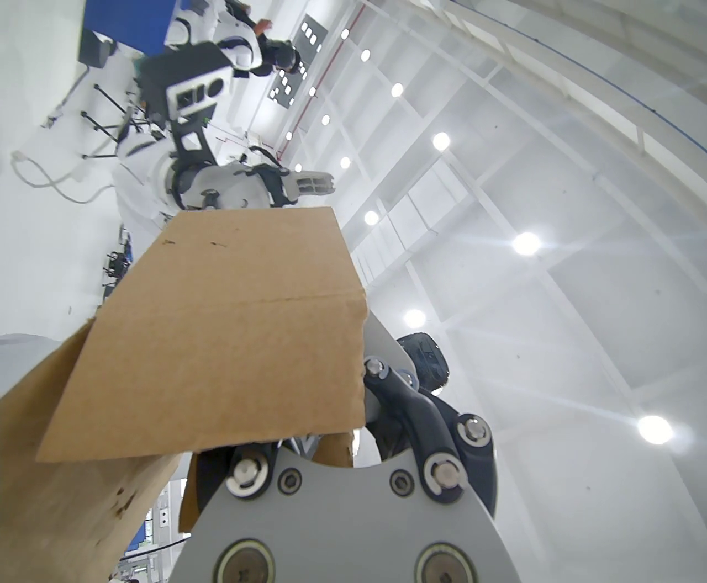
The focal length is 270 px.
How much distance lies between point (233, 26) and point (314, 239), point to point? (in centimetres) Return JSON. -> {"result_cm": 258.4}
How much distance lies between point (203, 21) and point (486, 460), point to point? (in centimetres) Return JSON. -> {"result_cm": 241.1}
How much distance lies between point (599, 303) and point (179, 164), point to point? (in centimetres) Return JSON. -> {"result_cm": 430.3}
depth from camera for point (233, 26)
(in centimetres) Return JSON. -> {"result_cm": 171.0}
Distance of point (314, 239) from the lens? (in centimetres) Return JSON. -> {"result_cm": 10.3}
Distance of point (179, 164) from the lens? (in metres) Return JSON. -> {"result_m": 0.254}
